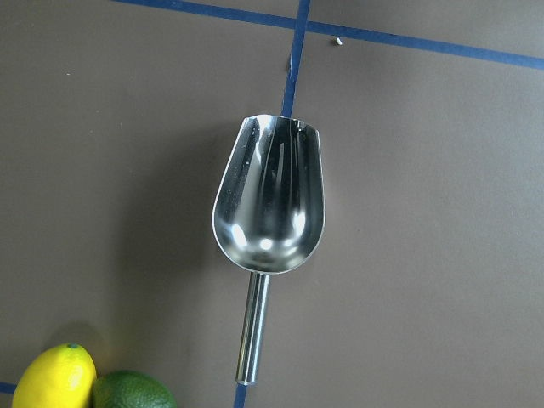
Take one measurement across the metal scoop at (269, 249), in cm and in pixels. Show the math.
Actual size ≈ 8.0 cm
Edges: (222, 249), (314, 249)
Apparent size = 314 − 222 = 92 px
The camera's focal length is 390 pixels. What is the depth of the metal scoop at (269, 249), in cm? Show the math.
Distance = focal length × actual size / apparent size = 390 × 8.0 / 92 = 33.9 cm
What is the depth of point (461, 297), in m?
0.389
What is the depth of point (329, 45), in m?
0.382
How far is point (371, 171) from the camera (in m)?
0.386
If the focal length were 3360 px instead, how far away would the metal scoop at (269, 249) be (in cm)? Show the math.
Distance = focal length × actual size / apparent size = 3360 × 8.0 / 92 = 292.2 cm
